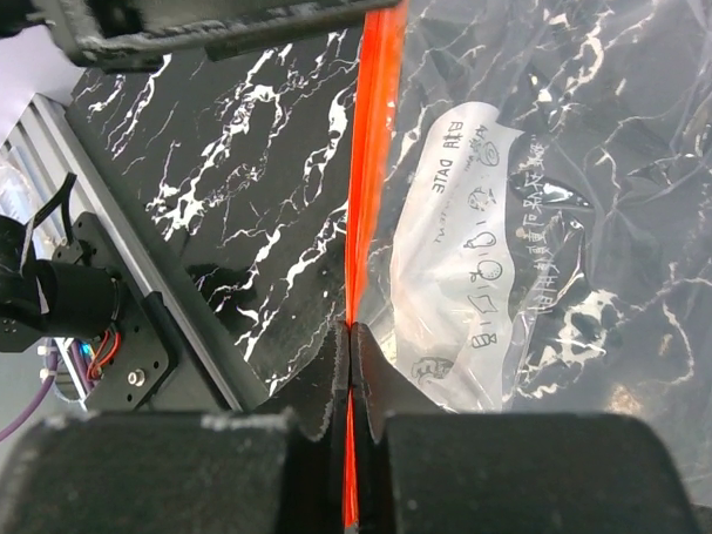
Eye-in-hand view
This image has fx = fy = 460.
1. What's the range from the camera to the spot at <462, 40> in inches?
11.9 inches
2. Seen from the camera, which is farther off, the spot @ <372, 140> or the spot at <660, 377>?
the spot at <660, 377>
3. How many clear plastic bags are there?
There is one clear plastic bag.
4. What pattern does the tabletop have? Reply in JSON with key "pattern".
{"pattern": "marble veins"}
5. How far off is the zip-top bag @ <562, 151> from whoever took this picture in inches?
10.3 inches
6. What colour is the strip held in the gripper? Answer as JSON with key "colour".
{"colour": "orange-red"}
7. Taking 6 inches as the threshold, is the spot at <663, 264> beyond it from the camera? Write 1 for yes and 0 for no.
1
